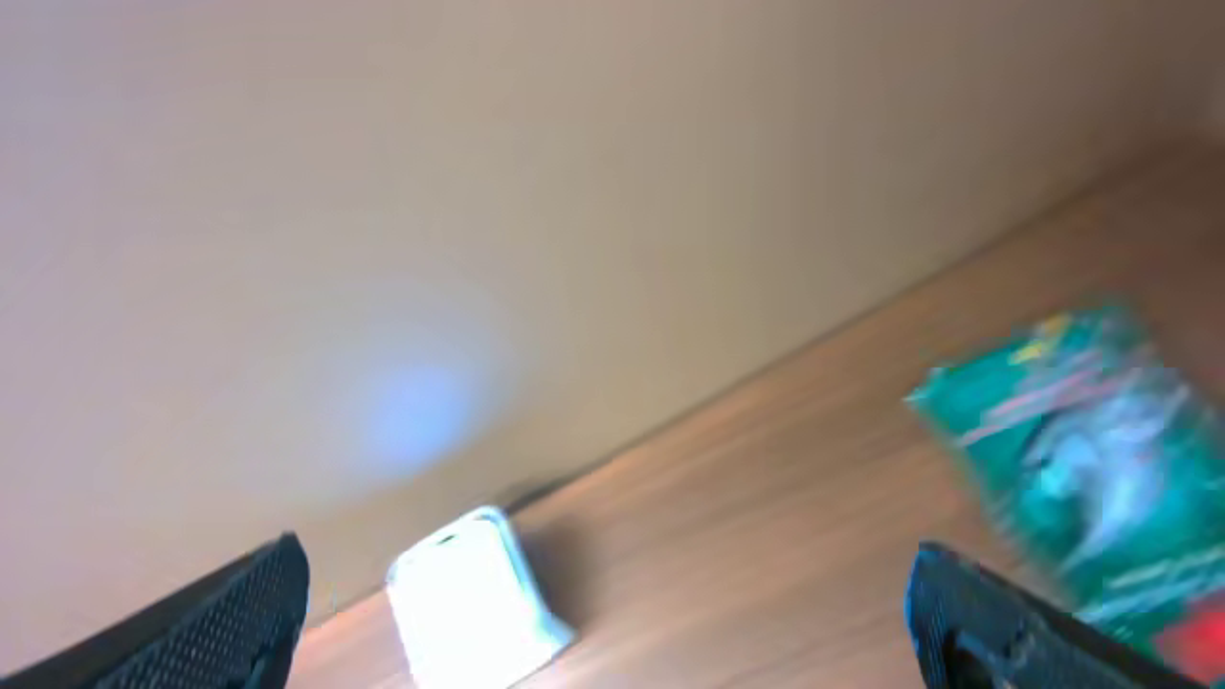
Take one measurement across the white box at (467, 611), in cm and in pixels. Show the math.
Real size ≈ 12.7 cm
Opposite edges: (403, 649), (532, 574)
Size in the image = √((532 − 403)² + (649 − 574)²) = 149 px
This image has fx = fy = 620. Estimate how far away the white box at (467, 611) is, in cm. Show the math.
Distance = focal length × real size / size in the image = 620 × 12.7 / 149 = 52.8 cm
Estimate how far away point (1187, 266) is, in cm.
46.5
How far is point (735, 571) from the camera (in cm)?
50.1
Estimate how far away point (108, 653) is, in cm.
6.0
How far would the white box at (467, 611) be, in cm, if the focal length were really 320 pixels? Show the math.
Distance = focal length × real size / size in the image = 320 × 12.7 / 149 = 27.3 cm
